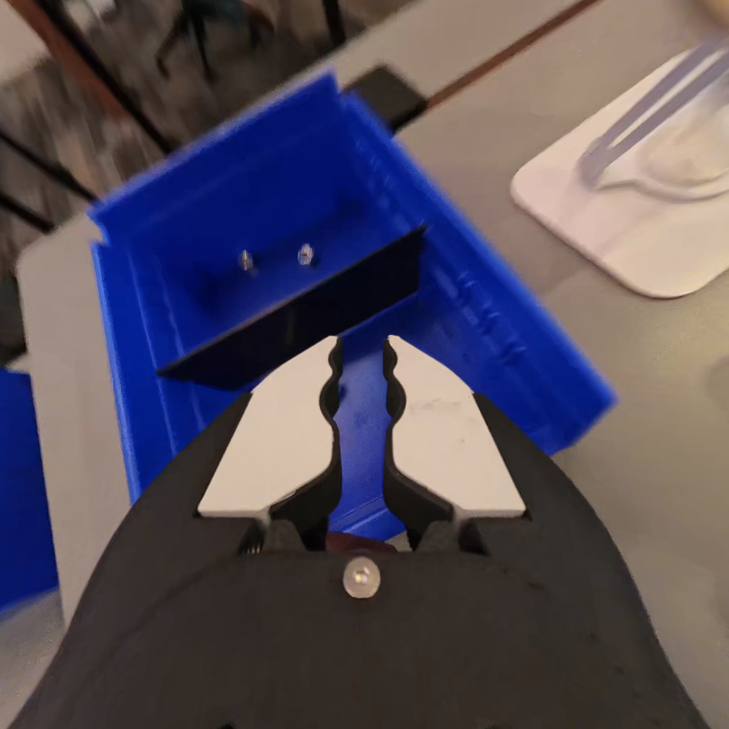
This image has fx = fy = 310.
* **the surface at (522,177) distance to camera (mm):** 276
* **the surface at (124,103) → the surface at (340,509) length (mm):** 1932
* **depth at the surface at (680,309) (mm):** 220
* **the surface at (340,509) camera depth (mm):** 223
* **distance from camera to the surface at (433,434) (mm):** 79
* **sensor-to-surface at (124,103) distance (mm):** 1316
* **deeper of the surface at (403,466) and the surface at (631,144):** surface at (631,144)
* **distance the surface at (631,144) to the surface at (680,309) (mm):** 120
